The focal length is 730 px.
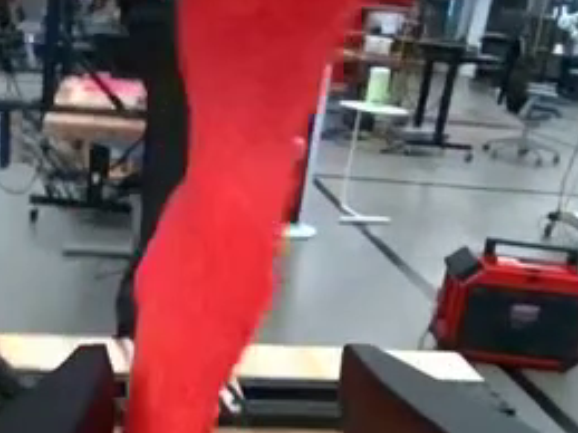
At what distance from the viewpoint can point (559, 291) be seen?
265.5 cm

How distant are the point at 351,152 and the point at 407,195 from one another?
2.543 ft

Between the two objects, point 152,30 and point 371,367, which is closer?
point 371,367

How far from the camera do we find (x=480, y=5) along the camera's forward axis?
5.02 meters

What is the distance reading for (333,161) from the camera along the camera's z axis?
5.20m

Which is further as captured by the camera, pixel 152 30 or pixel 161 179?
pixel 161 179

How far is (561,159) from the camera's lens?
510.3 cm

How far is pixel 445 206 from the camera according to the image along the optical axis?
4562 mm

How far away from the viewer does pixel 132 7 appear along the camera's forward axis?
547 mm

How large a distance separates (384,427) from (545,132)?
545.7cm

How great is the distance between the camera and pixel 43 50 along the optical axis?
2457 millimetres

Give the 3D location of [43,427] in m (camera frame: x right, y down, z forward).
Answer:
(-0.026, 0.022, 0.071)

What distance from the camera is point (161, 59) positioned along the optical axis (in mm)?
565

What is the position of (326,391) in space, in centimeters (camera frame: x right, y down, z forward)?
(3.8, 18.9, 78.1)

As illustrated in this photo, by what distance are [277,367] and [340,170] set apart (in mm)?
4286

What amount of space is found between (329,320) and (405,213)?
1.62m

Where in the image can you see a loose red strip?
(219, 246)

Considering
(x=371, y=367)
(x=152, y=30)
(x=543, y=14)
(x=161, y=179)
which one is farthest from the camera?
(x=543, y=14)
